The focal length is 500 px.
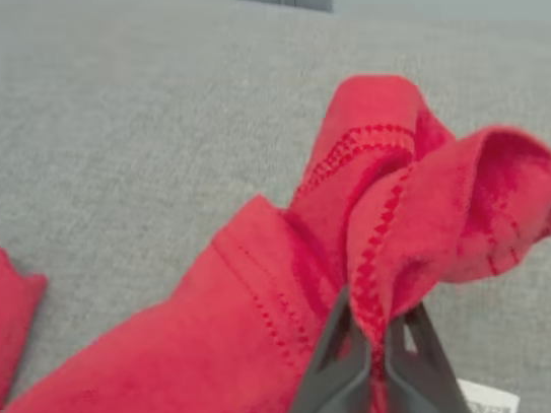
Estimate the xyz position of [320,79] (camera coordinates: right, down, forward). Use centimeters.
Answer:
(2.1, -5.9, 23.9)

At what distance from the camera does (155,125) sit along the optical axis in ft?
0.73

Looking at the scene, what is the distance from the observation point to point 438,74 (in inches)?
9.52

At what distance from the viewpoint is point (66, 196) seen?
0.20 meters

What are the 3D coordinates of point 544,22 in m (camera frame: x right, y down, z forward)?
(0.286, -0.198, 0.515)

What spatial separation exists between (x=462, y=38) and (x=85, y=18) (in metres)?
0.20

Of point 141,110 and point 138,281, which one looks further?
point 141,110

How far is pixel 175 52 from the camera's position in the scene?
259 millimetres

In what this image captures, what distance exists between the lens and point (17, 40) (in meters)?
0.27

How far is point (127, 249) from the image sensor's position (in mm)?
180

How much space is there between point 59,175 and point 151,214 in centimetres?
4.3

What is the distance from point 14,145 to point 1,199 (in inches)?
1.16

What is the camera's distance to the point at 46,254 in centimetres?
18.2

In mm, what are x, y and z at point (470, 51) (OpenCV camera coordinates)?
(102, -81, 258)

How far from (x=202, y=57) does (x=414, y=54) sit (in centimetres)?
10.5

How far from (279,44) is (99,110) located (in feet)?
0.30

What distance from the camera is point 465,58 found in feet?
0.83

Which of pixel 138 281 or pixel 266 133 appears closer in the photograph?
pixel 138 281

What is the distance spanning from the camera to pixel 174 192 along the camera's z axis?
19.6cm

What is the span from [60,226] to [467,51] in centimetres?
20.8
